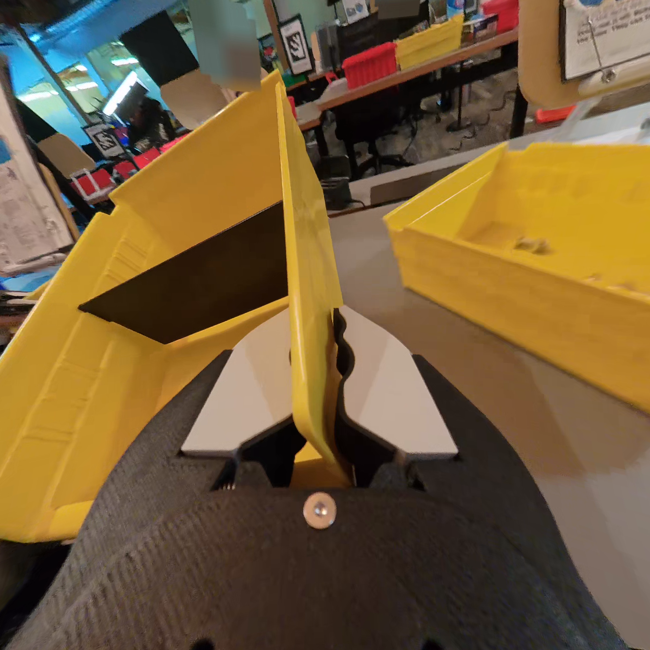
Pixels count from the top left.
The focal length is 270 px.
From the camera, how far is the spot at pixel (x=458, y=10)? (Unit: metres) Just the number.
1.526
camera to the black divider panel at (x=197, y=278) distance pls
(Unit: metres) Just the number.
0.201
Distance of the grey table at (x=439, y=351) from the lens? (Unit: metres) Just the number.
0.292
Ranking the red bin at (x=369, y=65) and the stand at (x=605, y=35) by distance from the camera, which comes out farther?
red bin
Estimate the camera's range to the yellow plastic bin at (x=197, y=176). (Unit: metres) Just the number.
0.266
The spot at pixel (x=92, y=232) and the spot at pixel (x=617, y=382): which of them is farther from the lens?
spot at pixel (x=92, y=232)
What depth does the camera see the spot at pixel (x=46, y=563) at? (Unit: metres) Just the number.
0.346
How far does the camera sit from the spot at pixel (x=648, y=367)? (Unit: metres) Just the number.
0.182
